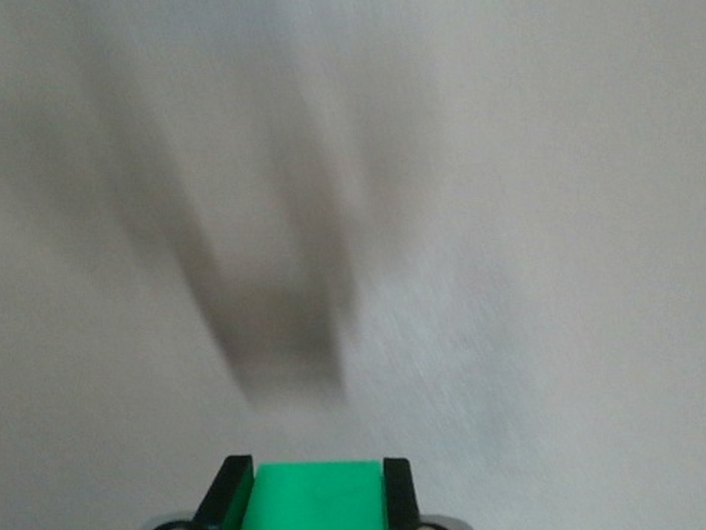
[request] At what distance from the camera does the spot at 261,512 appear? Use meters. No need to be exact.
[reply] 0.13 m.
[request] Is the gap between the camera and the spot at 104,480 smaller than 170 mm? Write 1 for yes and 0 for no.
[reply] 0
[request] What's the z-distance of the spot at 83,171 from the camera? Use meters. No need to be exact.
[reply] 0.17 m.
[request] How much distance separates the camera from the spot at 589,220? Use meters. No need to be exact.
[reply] 0.18 m.
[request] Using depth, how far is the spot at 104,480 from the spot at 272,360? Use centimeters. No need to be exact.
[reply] 8 cm.
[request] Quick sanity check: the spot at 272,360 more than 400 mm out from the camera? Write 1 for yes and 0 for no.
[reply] 0
